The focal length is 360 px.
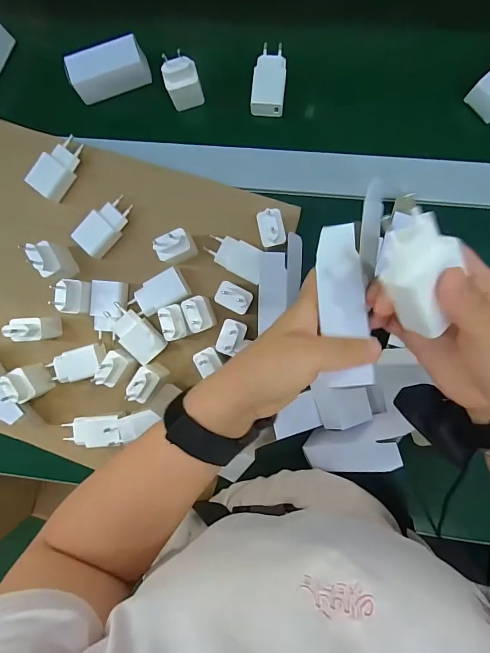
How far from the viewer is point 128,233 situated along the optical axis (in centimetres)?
46.3

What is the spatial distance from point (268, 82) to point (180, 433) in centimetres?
42.2

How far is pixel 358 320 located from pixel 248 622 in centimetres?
17.2

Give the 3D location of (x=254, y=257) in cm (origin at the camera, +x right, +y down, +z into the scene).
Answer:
(1.1, -8.1, 42.2)

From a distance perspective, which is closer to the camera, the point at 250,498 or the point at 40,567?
the point at 40,567

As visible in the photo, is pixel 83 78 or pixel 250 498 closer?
pixel 250 498

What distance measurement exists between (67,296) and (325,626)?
15.10 inches

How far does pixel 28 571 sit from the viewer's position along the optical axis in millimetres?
255

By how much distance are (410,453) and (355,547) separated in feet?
0.862

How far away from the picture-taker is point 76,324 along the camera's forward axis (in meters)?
0.507

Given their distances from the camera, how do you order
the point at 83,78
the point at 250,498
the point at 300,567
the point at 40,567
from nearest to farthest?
the point at 300,567, the point at 40,567, the point at 250,498, the point at 83,78

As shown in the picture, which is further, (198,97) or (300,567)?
(198,97)

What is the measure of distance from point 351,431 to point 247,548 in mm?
208

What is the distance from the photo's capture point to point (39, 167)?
43.7 centimetres

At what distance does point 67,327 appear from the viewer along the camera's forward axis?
500mm

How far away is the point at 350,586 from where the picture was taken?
0.636 ft

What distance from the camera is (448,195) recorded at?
664 mm

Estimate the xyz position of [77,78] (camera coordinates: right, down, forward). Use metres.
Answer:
(-0.200, -0.297, 0.432)

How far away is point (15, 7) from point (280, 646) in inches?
90.85

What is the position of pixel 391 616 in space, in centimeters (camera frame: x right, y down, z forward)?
(7.1, 14.1, 17.6)

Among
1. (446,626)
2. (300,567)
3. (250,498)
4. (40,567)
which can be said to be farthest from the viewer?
(250,498)

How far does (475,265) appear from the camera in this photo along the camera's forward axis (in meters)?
0.216

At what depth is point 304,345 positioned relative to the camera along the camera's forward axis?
213mm
